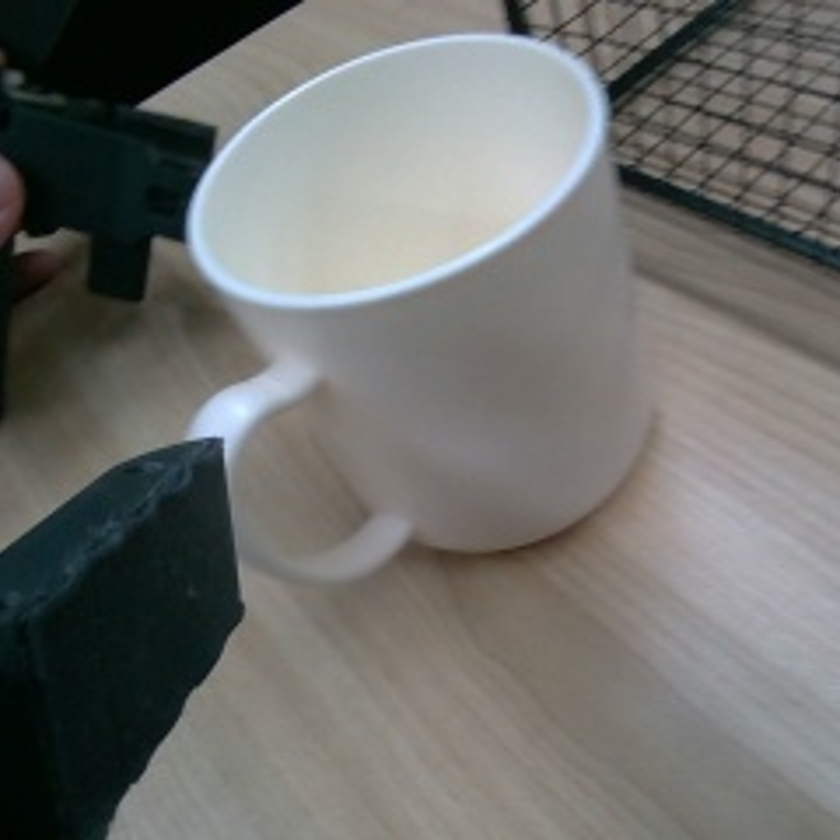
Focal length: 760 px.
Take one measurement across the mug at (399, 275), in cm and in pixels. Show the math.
Real size ≈ 11.2 cm
Edges: (368, 54), (438, 546)
Size in the image = √((438 - 368)² + (546 - 54)²) = 497 px
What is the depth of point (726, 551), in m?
0.175
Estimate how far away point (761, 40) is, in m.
0.294
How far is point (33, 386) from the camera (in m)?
0.275
